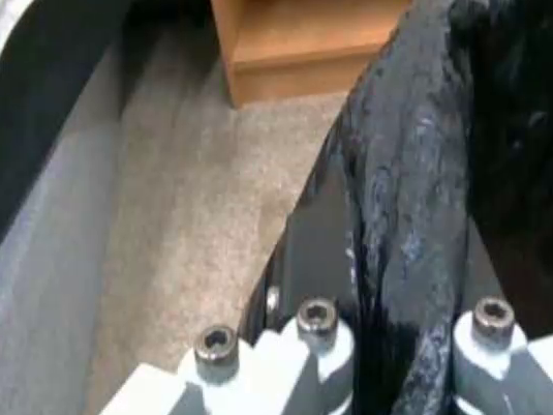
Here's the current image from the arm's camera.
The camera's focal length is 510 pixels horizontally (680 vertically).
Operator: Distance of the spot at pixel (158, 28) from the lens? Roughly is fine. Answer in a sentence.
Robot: From the viewpoint of this photo, the spot at pixel (158, 28) is 1.16 m away.
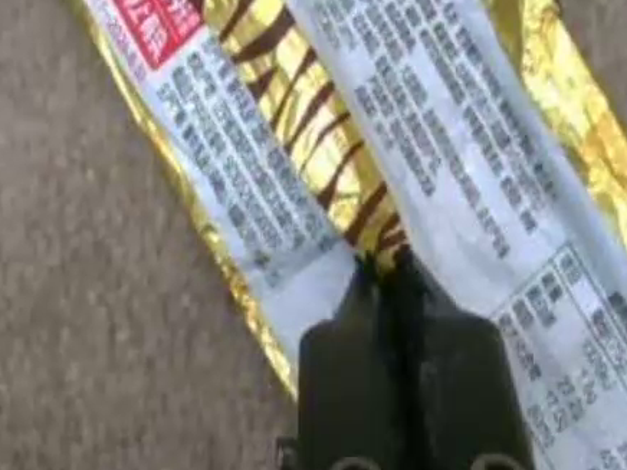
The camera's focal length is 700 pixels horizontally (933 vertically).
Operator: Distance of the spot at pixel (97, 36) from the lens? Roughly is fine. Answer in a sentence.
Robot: From the viewpoint of this photo, the spot at pixel (97, 36) is 0.14 m away.
